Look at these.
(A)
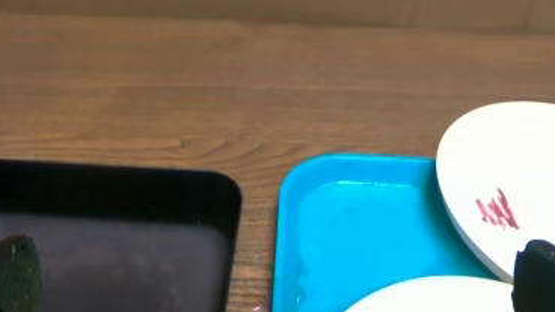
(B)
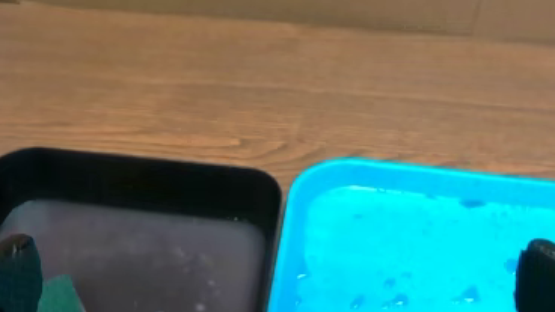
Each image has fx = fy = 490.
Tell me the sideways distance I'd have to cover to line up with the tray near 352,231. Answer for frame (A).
1.9 in right
